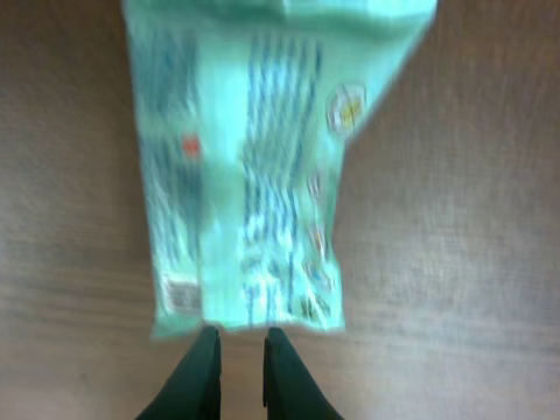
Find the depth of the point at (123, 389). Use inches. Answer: 8.3 inches
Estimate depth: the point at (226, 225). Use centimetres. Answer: 14.1 centimetres
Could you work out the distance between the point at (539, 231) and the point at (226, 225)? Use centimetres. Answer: 12.5 centimetres
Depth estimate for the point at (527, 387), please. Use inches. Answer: 8.2 inches
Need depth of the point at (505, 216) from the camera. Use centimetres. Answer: 15.8 centimetres
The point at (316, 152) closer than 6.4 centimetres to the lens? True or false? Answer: false
